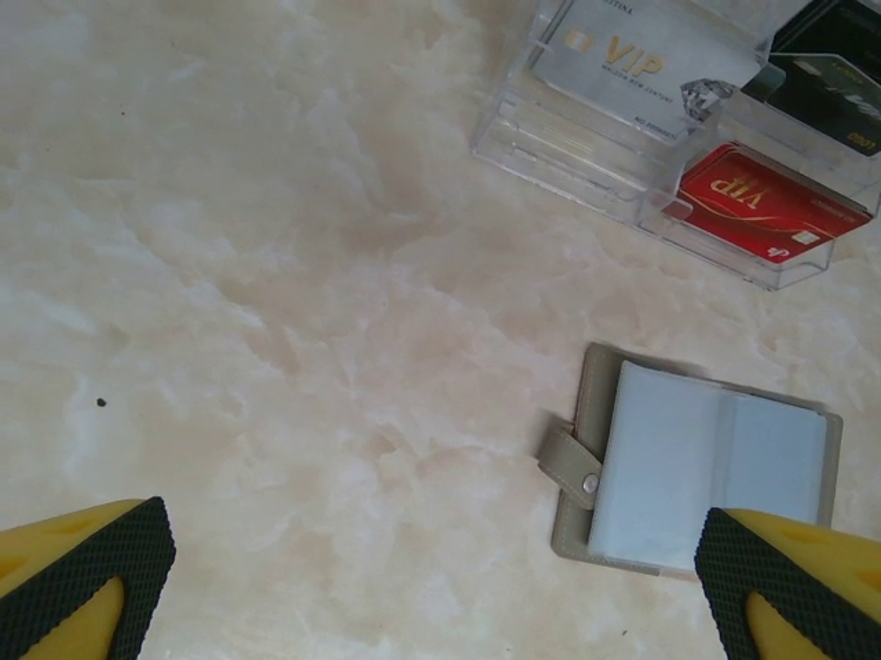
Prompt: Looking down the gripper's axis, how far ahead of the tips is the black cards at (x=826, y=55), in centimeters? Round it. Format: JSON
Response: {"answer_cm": 20}

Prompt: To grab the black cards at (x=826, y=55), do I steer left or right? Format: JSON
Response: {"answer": "right"}

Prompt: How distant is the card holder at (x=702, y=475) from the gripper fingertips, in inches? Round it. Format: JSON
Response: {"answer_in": 9}

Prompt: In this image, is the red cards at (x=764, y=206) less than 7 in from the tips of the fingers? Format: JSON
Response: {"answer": false}

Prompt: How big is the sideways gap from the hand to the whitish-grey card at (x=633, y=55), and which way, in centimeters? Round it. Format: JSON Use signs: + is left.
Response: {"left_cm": -9}

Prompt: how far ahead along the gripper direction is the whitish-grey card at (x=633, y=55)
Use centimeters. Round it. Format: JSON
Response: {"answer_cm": 20}

